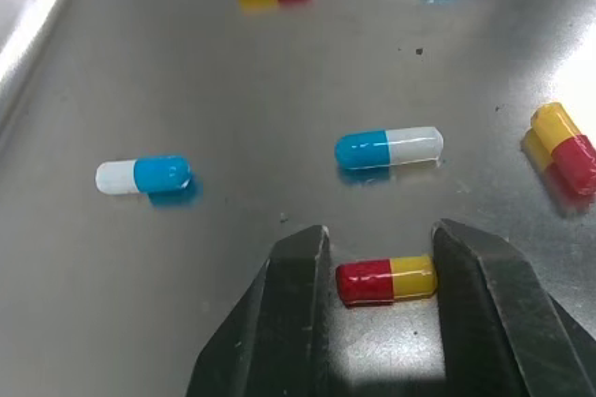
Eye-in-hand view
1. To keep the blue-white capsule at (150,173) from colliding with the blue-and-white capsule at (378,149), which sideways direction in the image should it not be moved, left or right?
Right
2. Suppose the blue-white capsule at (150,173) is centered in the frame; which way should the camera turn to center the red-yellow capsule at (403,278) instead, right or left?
Right
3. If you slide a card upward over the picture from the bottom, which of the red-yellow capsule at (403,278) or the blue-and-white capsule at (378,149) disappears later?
The blue-and-white capsule
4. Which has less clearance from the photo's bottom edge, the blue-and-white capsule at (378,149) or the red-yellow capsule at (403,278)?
The red-yellow capsule
